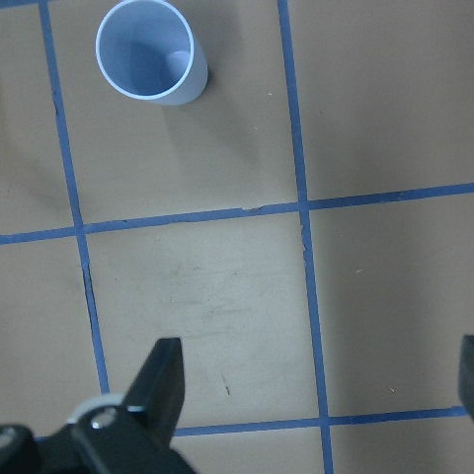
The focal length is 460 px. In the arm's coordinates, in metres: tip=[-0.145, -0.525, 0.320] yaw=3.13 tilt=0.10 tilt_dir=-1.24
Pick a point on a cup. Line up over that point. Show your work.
Cup: pixel (148, 51)
Spot straight below the gripper: (316, 237)
Error right in the picture ≈ -0.157 m
Error up in the picture ≈ 0.183 m
Picture right, in the arm's axes = (cos(yaw), sin(yaw)) = (cos(3.13), sin(3.13)) = (-1.000, 0.012)
Picture up, in the arm's axes = (-sin(yaw), cos(yaw)) = (-0.012, -1.000)
Move = error right · picture right + error up · picture up = -0.157 · (-1.000, 0.012) + 0.183 · (-0.012, -1.000) = (0.155, -0.185) m
Target = tip + move = (-0.145, -0.525) + (0.155, -0.185) = (0.010, -0.710) m
Distance to move = √(0.155² + (-0.185)²) = 0.241 m
Lined up to begin with (within 0.02 m)? 0.241 ≥ 0.02, so no
